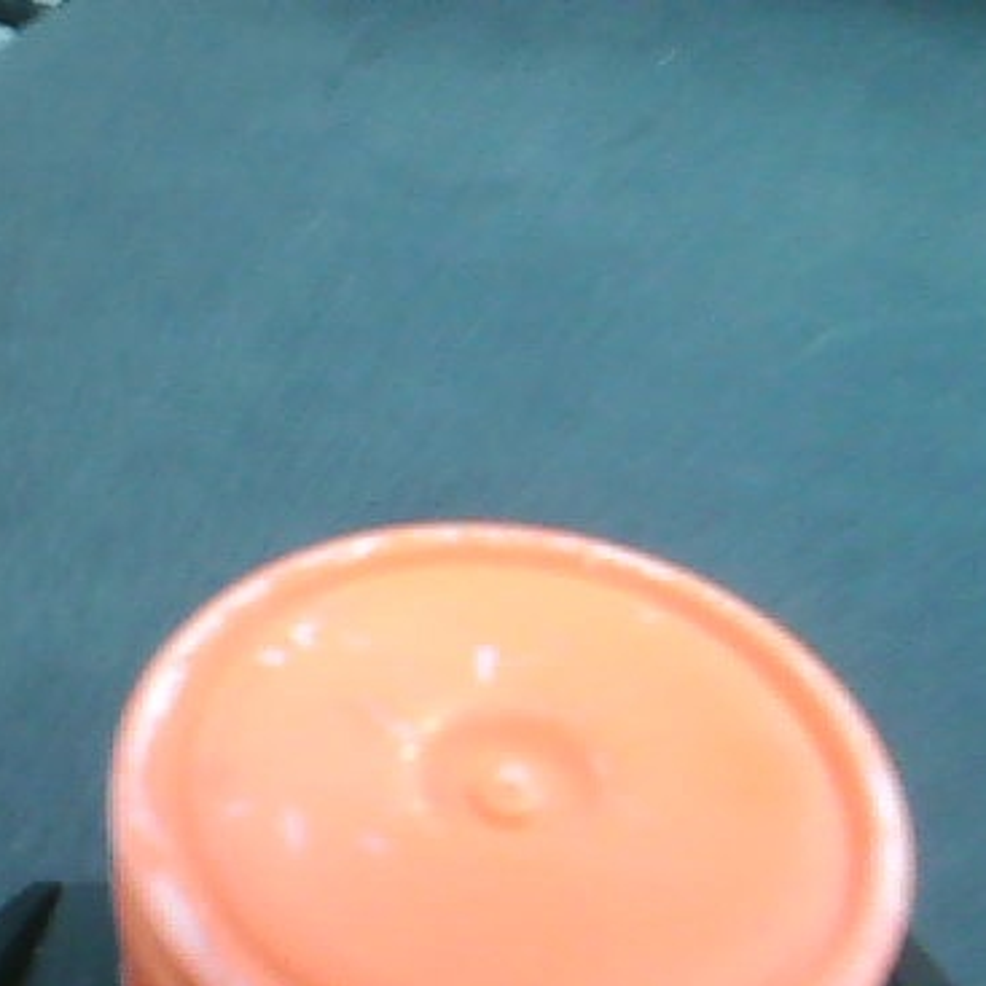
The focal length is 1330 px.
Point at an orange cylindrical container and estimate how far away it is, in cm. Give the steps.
Position in the image: (514, 847)
Edges: (116, 906), (906, 906)
Apparent size = 906 - 116 = 790 px
True size ~ 4.3 cm
Depth = focal length * true size / apparent size = 1330 * 4.3 / 790 = 7.2 cm
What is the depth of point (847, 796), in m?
0.078
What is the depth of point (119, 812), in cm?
7.4
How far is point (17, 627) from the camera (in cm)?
28.1
